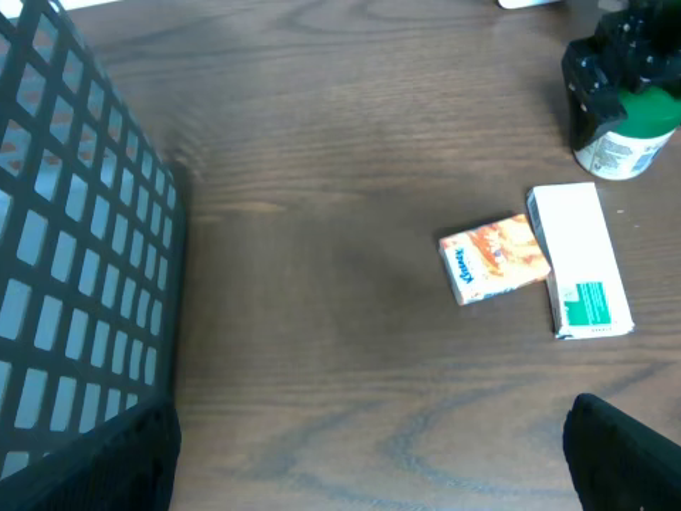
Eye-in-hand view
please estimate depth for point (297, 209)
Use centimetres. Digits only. 44.1
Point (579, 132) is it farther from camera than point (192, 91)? no
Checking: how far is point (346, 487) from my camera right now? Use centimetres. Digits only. 34.0
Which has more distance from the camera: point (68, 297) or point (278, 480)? point (278, 480)
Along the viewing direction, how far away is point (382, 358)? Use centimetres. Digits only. 37.2
